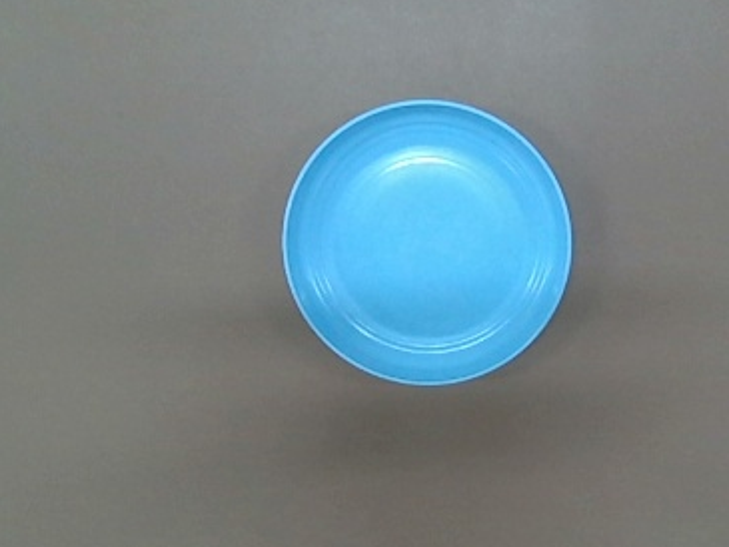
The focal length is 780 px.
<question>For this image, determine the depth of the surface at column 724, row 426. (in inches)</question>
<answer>About 21.7 inches.</answer>
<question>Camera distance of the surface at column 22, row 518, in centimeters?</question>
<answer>About 62.2 centimeters from the camera.</answer>
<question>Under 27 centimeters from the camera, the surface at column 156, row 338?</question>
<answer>nope</answer>
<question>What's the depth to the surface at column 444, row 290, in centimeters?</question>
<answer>That's 54.7 centimeters.</answer>
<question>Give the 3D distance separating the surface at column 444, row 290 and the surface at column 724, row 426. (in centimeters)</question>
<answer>Somewhere around 23.5 centimeters.</answer>
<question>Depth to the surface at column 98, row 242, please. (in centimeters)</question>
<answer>The depth is 57.6 centimeters.</answer>
